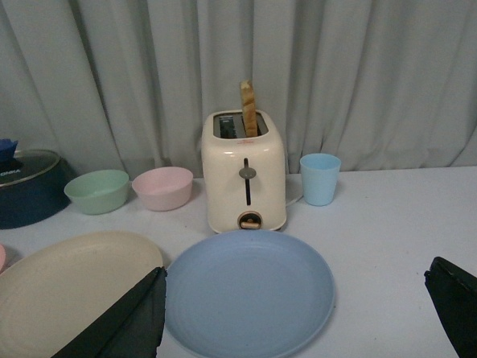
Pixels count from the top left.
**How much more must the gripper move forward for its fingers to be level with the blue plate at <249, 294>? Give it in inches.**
Something like 9.1 inches.

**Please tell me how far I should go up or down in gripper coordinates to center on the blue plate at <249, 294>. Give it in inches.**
You'd move 10.2 inches down.

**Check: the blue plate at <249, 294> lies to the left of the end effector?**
yes

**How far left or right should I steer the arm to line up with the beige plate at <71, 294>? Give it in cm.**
It's 26.5 centimeters to the left.

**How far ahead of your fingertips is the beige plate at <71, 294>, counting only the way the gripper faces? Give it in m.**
About 0.235 meters along the axis.

